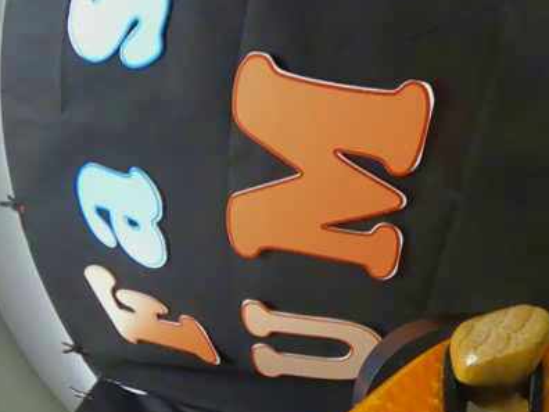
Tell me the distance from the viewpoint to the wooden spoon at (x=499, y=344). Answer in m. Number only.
0.106

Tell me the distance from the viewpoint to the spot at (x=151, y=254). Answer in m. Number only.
0.905

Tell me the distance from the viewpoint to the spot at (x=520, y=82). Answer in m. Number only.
0.519

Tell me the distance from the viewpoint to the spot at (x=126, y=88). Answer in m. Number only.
0.741

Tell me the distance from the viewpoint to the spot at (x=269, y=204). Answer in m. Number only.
0.740

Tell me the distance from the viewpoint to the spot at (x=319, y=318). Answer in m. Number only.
0.845

